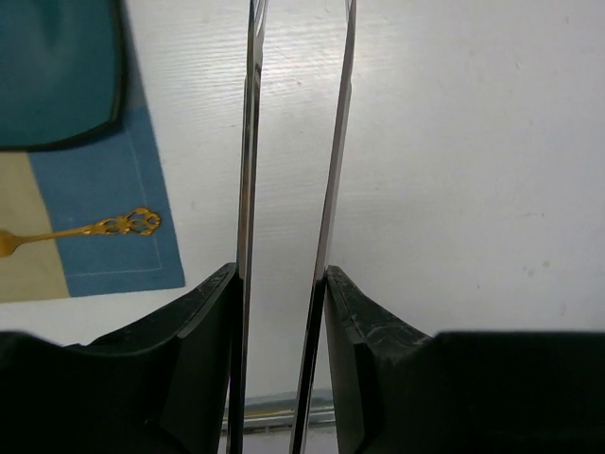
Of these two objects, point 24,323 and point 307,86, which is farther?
point 24,323

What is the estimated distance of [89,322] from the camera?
36.0cm

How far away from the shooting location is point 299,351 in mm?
368

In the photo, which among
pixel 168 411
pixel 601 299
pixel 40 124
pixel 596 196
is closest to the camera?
pixel 168 411

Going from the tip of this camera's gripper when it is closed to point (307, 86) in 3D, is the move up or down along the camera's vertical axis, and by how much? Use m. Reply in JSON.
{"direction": "up", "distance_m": 0.136}

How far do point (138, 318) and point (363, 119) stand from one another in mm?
280

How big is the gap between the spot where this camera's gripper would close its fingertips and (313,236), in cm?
19.1

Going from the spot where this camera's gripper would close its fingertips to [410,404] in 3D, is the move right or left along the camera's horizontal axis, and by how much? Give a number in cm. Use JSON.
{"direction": "right", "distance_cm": 1.9}

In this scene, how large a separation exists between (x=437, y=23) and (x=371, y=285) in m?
0.229

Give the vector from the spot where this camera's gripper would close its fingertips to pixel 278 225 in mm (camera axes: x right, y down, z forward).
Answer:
(-10, -21, 187)

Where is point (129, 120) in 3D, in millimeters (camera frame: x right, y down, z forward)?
(-141, -93, 313)

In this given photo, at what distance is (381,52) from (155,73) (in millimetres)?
187

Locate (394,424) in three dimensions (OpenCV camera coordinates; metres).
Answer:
(0.014, 0.027, 0.051)

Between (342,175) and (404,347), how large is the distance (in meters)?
0.267

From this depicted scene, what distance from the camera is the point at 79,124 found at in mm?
295

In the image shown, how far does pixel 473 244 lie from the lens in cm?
34.1

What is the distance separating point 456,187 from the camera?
1.075 ft

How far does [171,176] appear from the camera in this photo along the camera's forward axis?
326 mm

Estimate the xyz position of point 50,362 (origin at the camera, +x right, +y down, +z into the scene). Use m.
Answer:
(-0.027, 0.015, 0.041)

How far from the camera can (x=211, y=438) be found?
99mm

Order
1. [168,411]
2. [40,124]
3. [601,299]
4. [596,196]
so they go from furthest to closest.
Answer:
[601,299], [596,196], [40,124], [168,411]

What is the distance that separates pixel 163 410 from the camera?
0.065m

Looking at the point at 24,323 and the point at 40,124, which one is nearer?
the point at 40,124

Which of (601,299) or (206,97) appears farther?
(601,299)

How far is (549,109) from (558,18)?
69 millimetres

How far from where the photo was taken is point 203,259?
345 mm

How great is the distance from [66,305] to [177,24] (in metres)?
0.277
